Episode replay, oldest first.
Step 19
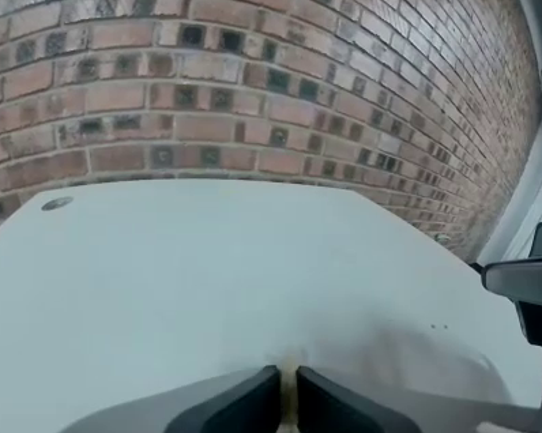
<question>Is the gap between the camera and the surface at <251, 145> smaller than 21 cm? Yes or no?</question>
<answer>no</answer>
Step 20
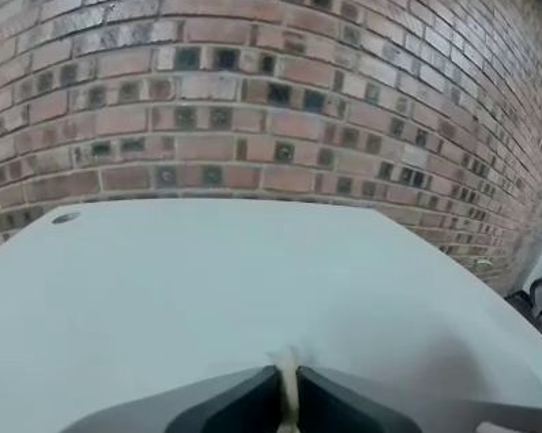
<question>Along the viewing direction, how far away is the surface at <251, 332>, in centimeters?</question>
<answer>13.2 cm</answer>
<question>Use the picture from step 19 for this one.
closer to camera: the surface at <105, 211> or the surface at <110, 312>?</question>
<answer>the surface at <110, 312></answer>
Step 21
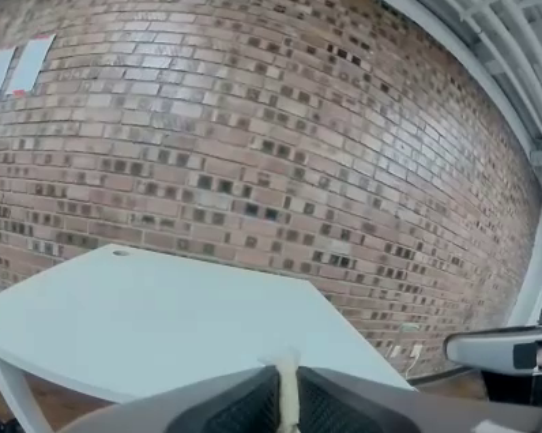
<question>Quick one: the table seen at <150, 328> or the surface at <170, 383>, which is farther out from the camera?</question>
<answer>the table seen at <150, 328></answer>
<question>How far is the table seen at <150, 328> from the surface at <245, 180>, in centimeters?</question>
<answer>58.7 cm</answer>
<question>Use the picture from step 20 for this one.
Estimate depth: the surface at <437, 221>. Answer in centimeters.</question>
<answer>62.6 cm</answer>
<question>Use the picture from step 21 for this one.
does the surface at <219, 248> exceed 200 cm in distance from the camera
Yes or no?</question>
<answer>no</answer>
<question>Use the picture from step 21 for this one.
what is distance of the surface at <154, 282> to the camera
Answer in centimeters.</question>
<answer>46.2 cm</answer>
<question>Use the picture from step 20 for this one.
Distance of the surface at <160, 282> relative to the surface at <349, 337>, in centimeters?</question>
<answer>17.5 cm</answer>
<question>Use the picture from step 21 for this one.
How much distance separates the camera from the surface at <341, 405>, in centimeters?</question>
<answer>5.1 cm</answer>
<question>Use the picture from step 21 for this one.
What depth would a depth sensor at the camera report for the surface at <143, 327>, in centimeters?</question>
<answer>28.3 cm</answer>
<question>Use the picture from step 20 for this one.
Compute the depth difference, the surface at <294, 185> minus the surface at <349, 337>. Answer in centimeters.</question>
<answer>36.1 cm</answer>
